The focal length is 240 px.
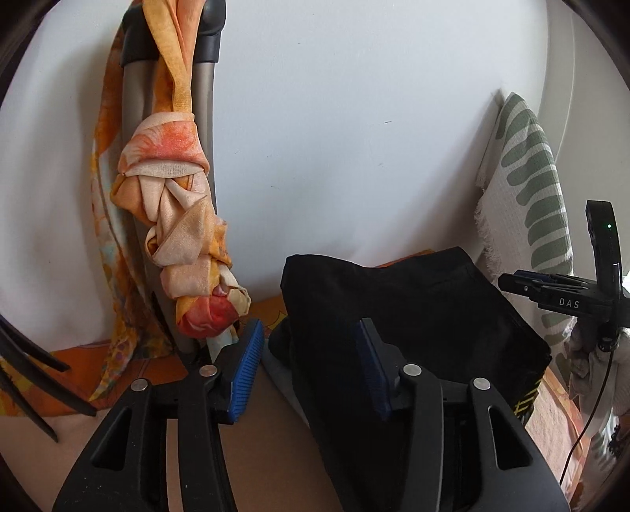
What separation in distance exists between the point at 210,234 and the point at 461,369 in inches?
8.29

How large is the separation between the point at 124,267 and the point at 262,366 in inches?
6.48

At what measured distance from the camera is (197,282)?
0.107m

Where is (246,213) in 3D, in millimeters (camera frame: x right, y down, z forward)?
(-61, -45, 226)

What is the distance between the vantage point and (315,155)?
0.224 metres

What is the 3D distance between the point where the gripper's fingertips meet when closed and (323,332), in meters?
0.042

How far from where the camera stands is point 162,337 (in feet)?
0.697

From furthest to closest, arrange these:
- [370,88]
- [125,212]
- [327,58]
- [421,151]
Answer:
[421,151], [370,88], [327,58], [125,212]

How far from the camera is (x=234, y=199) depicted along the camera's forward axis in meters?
0.209

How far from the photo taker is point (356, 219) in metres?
0.319

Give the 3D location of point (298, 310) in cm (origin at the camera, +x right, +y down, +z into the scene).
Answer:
(-0.9, 3.9, 18.6)

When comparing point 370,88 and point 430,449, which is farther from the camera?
point 370,88

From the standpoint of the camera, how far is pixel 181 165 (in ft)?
0.260

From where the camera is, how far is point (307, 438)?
7.11 inches

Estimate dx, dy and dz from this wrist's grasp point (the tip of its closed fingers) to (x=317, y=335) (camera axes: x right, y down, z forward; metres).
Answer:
(0.006, 0.019, 0.038)

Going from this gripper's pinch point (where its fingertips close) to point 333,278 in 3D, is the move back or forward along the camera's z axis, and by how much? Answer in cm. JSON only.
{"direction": "forward", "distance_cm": 7.3}

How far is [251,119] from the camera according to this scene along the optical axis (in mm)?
168

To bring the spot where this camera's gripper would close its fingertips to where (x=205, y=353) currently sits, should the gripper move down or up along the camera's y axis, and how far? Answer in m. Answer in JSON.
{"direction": "down", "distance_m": 0.040}

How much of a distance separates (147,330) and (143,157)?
20.2cm

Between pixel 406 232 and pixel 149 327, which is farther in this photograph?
pixel 406 232

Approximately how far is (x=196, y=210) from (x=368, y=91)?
0.217 m

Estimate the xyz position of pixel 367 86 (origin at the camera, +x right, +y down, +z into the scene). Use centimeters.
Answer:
(5.9, -17.7, 19.5)

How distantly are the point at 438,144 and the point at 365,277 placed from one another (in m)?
0.259

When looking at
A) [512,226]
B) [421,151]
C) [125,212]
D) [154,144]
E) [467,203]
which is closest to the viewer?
[154,144]

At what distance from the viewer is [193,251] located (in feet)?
0.313

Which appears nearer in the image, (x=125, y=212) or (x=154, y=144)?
(x=154, y=144)

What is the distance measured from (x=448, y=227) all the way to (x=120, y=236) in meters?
0.578
